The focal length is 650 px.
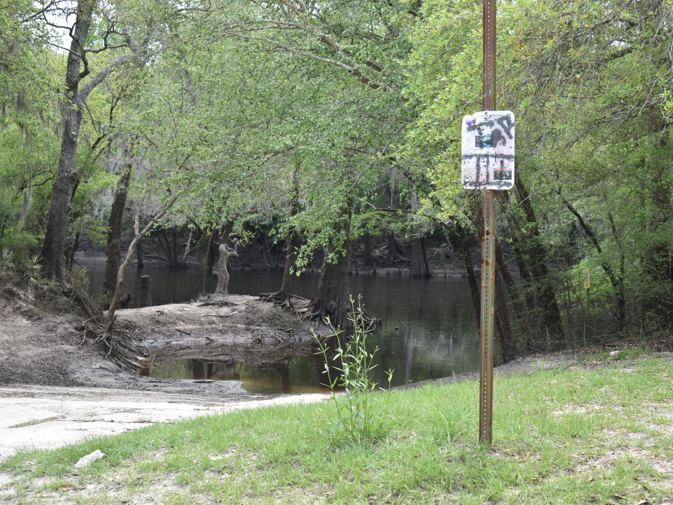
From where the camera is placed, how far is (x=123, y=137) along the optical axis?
873 inches

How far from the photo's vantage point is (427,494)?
430 centimetres

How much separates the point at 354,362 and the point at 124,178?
60.9 ft

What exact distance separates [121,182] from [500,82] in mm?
16839

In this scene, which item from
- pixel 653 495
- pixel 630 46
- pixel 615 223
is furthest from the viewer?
pixel 615 223

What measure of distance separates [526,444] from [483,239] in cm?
164

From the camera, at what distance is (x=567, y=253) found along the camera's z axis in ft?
47.4

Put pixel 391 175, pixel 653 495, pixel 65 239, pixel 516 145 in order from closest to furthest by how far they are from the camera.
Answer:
pixel 653 495
pixel 516 145
pixel 65 239
pixel 391 175

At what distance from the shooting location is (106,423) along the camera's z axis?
776cm

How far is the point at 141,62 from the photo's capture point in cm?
1533

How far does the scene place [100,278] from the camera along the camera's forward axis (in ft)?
139

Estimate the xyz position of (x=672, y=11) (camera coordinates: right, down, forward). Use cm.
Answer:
(409, -293, 795)

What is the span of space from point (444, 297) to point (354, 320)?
108 ft

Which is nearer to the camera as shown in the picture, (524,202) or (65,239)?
(524,202)

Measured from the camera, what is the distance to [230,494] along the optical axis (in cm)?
461

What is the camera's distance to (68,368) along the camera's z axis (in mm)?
14419

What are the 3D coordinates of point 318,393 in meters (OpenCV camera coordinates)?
(-0.34, 2.66, 12.12)

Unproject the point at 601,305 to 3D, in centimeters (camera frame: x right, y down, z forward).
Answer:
(572, 115, 1405)

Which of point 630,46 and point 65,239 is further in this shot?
point 65,239

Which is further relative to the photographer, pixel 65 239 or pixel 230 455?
pixel 65 239

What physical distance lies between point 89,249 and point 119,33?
158 ft

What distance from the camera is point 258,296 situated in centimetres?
3140

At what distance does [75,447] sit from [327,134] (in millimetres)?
8035
